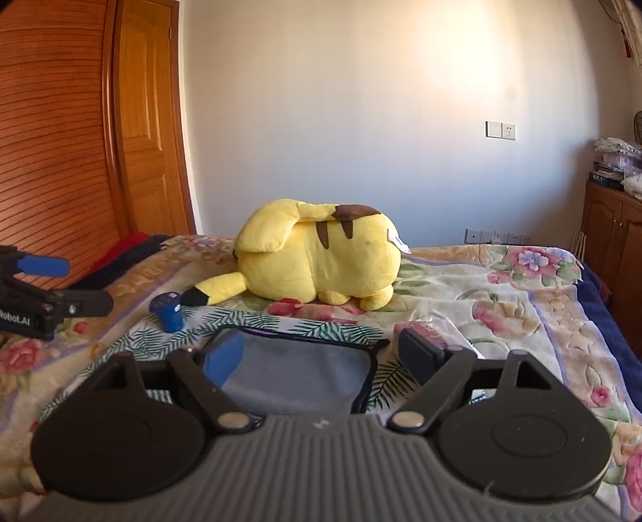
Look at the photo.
| the point at (231, 182) depth | 70.0 inches. |
| the point at (297, 51) depth | 52.6 inches. |
| the point at (294, 472) depth | 1.7 inches. |
| the point at (518, 175) depth | 50.0 inches. |
